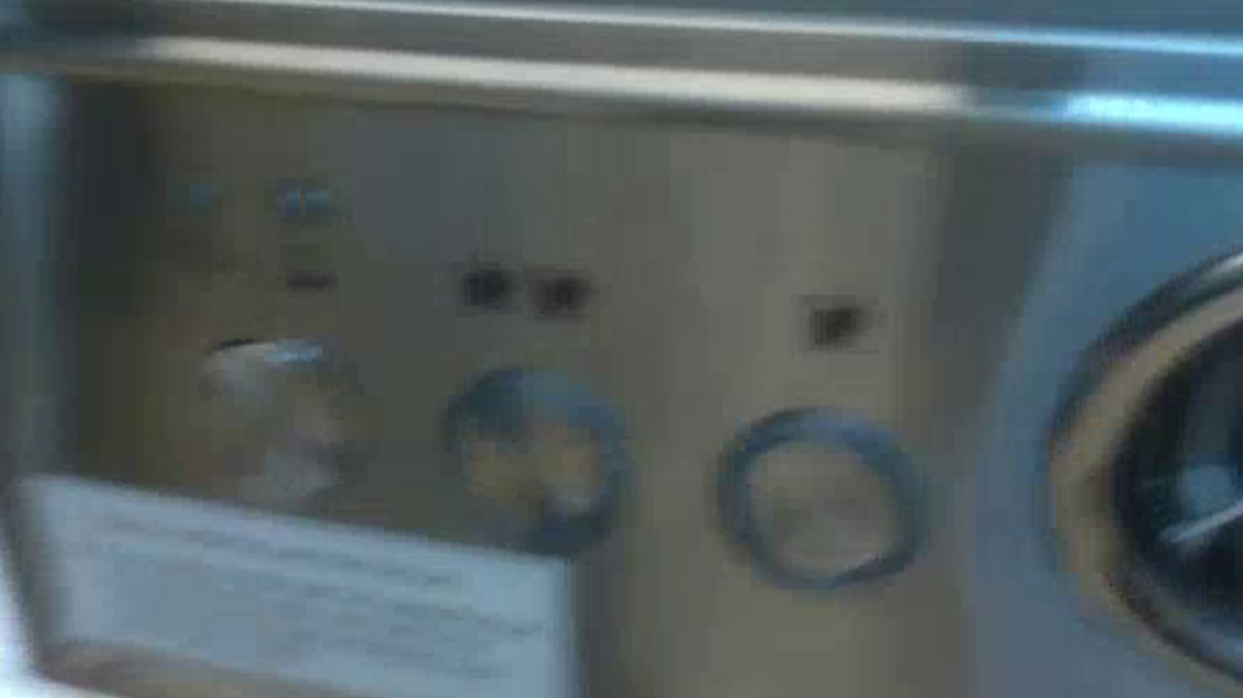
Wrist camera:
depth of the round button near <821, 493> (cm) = 16.3
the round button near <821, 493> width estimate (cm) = 1.9
